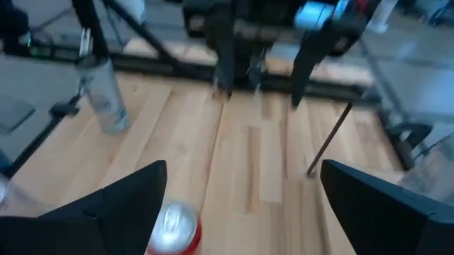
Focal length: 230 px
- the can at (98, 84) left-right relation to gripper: Left
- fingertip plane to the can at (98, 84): 11.4 inches
